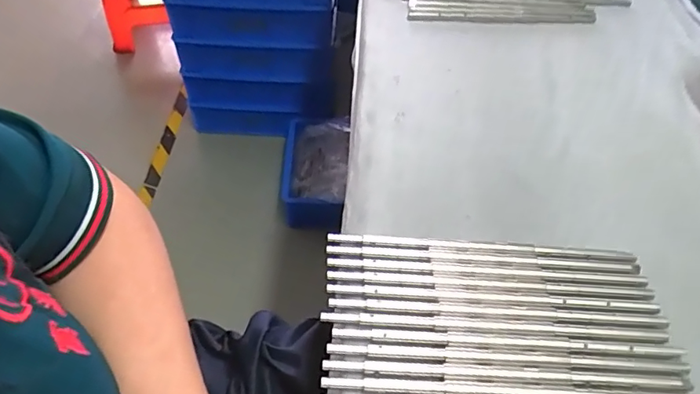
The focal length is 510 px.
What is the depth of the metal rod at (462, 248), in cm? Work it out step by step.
Endpoints: (327, 238), (636, 257)
Real size ≈ 21.3 cm
Size in pixels = √((636 - 327)² + (257 - 238)²) = 310 px
Distance = focal length × real size / size in pixels = 510 × 21.3 / 310 = 35.0 cm
